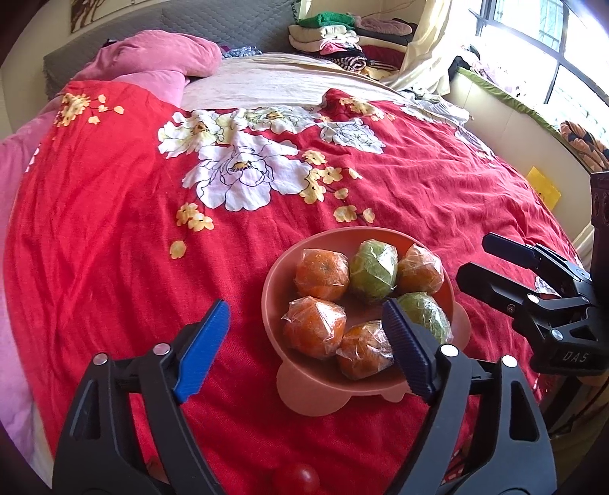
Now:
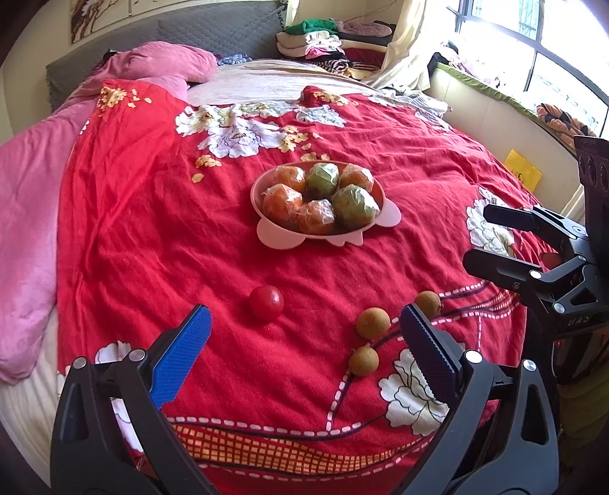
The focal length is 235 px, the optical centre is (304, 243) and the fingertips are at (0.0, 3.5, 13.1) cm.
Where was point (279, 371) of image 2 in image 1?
out of view
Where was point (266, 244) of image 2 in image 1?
[293, 409]
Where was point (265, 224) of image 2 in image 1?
[290, 377]
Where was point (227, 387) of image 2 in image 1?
out of view
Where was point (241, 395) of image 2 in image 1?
out of view
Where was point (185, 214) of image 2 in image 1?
[161, 329]
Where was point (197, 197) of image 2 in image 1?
[177, 297]
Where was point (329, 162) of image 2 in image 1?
[378, 231]
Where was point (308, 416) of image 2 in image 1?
out of view
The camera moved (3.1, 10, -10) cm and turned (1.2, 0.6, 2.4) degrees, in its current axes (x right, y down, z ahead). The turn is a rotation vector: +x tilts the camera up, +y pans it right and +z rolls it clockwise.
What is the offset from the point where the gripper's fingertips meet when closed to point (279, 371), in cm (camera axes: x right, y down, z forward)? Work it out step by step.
Same point in image 1: out of view, so can't triangulate
Depth by eye ≈ 14.8 cm
Right of the camera ≈ -1.7 cm
Down from the camera ≈ 9.0 cm
From the fingertips = (right, down, depth) − fingertips = (-1.7, 9.0, 14.8) − (0.0, 3.5, 13.1) = (-1.7, 5.5, 1.7) cm
Between the fingers? no
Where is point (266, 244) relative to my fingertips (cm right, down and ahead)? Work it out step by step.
Same point in image 1: (293, 409)
Lens distortion: too large to triangulate
Depth by eye ≈ 21.2 cm
Right of the camera = (x − centre x) × depth / focal length = (266 − 304) × 21.2 / 235 = -3.4 cm
Down from the camera = (y − centre y) × depth / focal length = (244 − 243) × 21.2 / 235 = 0.1 cm
From the fingertips = (right, down, depth) − fingertips = (-3.4, 0.1, 21.2) − (0.0, 3.5, 13.1) = (-3.4, -3.4, 8.1) cm
Between the fingers? no
